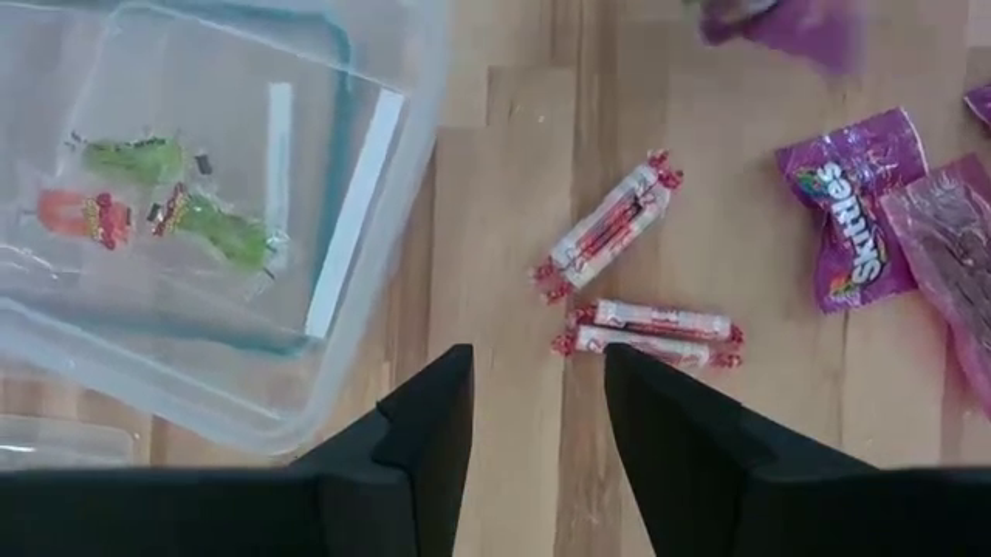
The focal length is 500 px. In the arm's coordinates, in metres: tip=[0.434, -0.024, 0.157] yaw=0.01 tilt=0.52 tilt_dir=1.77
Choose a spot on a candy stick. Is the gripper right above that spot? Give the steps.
Candy stick: at (607, 231)
Spot straight below the gripper: (551, 365)
Error right in the picture ≈ 0.028 m
Error up in the picture ≈ 0.063 m
Picture right, in the arm's axes = (cos(yaw), sin(yaw)) = (cos(0.01), sin(0.01)) = (1.000, 0.010)
Picture up, in the arm's axes = (-sin(yaw), cos(yaw)) = (-0.010, 1.000)
Move = error right × picture right + error up × picture up = 0.028 × (1.000, 0.010) + 0.063 × (-0.010, 1.000) = (0.027, 0.063) m
Goal = tip + move = (0.434, -0.024) + (0.027, 0.063) = (0.461, 0.039) m
Distance to move = √(0.027² + 0.063²) = 0.069 m
Lined up (within 0.02 m)? 0.069 ≥ 0.02, so no
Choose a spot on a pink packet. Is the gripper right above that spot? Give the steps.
Pink packet: at (937, 211)
Spot straight below the gripper: (551, 365)
Error right in the picture ≈ 0.178 m
Error up in the picture ≈ 0.068 m
Picture right, in the arm's axes = (cos(yaw), sin(yaw)) = (cos(0.01), sin(0.01)) = (1.000, 0.010)
Picture up, in the arm's axes = (-sin(yaw), cos(yaw)) = (-0.010, 1.000)
Move = error right × picture right + error up × picture up = 0.178 × (1.000, 0.010) + 0.068 × (-0.010, 1.000) = (0.177, 0.070) m
Goal = tip + move = (0.434, -0.024) + (0.177, 0.070) = (0.611, 0.046) m
Distance to move = √(0.177² + 0.070²) = 0.190 m
Lined up (within 0.02 m)? 0.190 ≥ 0.02, so no
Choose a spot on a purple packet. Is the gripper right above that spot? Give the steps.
Purple packet: at (861, 161)
Spot straight below the gripper: (551, 365)
Error right in the picture ≈ 0.146 m
Error up in the picture ≈ 0.093 m
Picture right, in the arm's axes = (cos(yaw), sin(yaw)) = (cos(0.01), sin(0.01)) = (1.000, 0.010)
Picture up, in the arm's axes = (-sin(yaw), cos(yaw)) = (-0.010, 1.000)
Move = error right × picture right + error up × picture up = 0.146 × (1.000, 0.010) + 0.093 × (-0.010, 1.000) = (0.145, 0.094) m
Goal = tip + move = (0.434, -0.024) + (0.145, 0.094) = (0.579, 0.070) m
Distance to move = √(0.145² + 0.094²) = 0.173 m
Lined up (within 0.02 m)? 0.173 ≥ 0.02, so no
